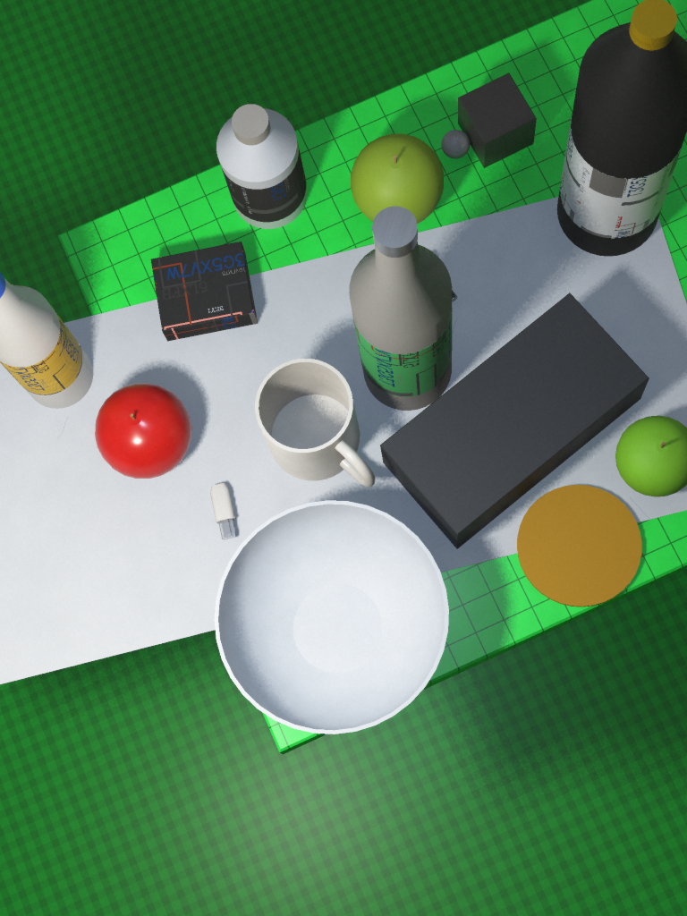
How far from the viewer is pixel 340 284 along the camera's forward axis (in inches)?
51.43

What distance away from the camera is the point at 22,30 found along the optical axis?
2.165m

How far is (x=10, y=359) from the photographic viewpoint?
3.824ft

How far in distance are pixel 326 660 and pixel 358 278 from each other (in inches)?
12.78

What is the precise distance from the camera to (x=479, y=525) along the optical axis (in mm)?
1220

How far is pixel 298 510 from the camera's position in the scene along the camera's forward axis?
46.59 inches

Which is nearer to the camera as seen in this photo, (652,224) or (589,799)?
(652,224)

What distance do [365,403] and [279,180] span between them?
201mm

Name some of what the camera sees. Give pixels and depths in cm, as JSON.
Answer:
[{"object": "box", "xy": [204, 291], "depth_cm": 128.5}, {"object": "plug", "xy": [224, 510], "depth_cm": 125.0}]

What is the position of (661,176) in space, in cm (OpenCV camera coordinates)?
(24.7, -21.8, 116.2)

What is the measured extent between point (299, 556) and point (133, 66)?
1.143 meters

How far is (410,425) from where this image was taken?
120.8cm

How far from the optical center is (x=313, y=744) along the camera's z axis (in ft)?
6.160

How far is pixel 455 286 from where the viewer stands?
51.12 inches

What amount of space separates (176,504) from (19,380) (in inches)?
6.54

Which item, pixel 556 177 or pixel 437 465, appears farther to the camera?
pixel 556 177

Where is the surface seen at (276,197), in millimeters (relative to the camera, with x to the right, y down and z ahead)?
(-56, -221, 1267)

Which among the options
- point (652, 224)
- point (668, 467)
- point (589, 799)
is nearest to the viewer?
point (668, 467)
